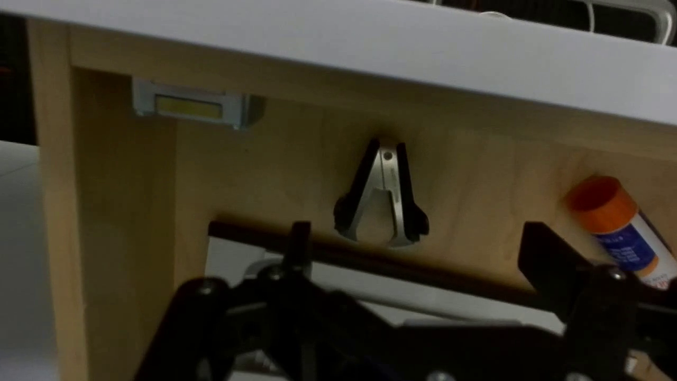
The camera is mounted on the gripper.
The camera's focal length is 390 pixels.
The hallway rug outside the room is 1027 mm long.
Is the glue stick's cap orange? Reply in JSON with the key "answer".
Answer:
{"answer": "yes"}
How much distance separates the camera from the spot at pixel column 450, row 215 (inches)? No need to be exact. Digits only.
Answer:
9
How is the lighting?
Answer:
The photo is dim, with much of the scene in shadow.
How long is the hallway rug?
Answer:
1027 mm
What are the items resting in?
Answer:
They are in an open drawer with a light wooden interior.
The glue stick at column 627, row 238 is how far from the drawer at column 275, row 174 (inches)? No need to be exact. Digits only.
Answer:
7
